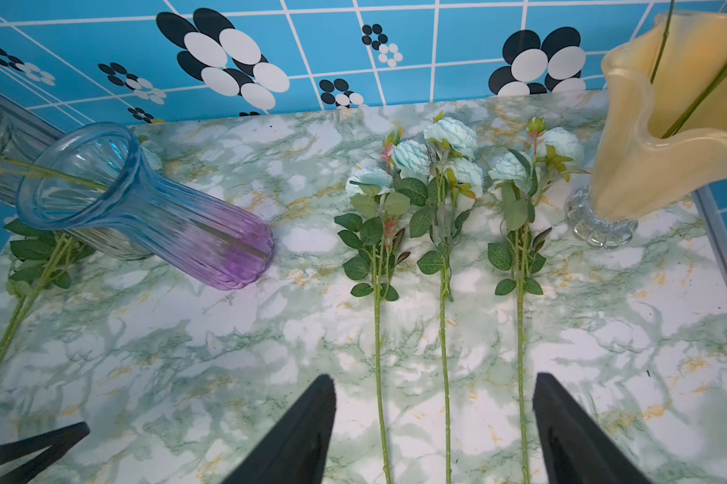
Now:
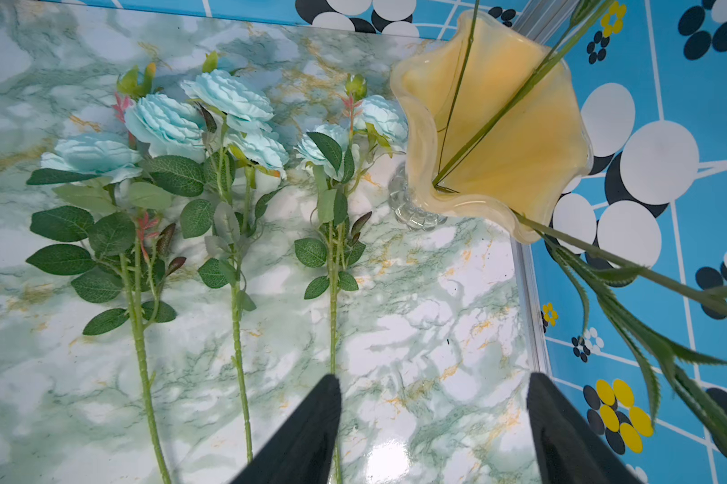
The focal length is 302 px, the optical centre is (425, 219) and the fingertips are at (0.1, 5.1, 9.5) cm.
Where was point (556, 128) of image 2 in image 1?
out of view
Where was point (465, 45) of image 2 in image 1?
[661, 39]
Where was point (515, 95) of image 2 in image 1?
[722, 69]
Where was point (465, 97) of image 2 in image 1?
[661, 87]
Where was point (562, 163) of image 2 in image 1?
out of view
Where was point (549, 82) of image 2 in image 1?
out of view
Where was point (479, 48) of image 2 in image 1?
[676, 40]
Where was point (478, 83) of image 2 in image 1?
[675, 75]
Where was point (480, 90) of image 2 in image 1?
[677, 78]
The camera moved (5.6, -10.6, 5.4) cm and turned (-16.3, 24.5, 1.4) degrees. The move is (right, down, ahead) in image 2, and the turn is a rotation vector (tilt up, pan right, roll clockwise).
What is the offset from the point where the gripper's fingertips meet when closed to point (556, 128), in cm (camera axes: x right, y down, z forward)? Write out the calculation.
Match in image 1: out of view, so can't triangulate
Estimated depth: about 23.0 cm
Right of the camera: about 9.9 cm
Down from the camera: about -6.4 cm
Offset = (right, down, depth) - fingertips = (9.9, -6.4, 23.0) - (0.1, 5.1, 9.5) = (9.8, -11.5, 13.5) cm
Is that point where the fingertips would close? no
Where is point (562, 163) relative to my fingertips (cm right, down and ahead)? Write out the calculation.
Match in image 1: out of view, so can't triangulate
Estimated depth: about 22.0 cm
Right of the camera: about 9.9 cm
Down from the camera: about -3.8 cm
Offset = (right, down, depth) - fingertips = (9.9, -3.8, 22.0) - (0.1, 5.1, 9.5) = (9.8, -8.9, 12.5) cm
Is that point where the fingertips would close? no
